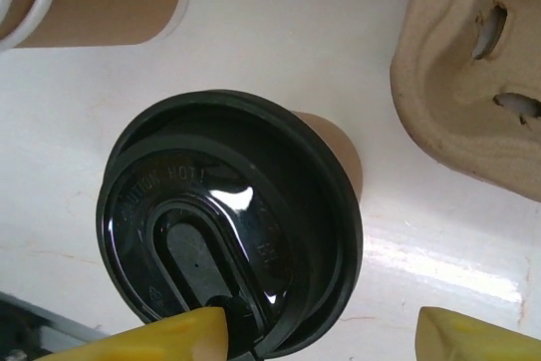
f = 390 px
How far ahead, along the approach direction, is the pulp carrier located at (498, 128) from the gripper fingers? 0.065 m
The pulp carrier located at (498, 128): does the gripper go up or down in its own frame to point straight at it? up
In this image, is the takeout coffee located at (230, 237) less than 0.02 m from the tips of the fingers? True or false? false
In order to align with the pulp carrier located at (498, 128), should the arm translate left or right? right
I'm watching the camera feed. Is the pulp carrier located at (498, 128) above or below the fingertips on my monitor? above
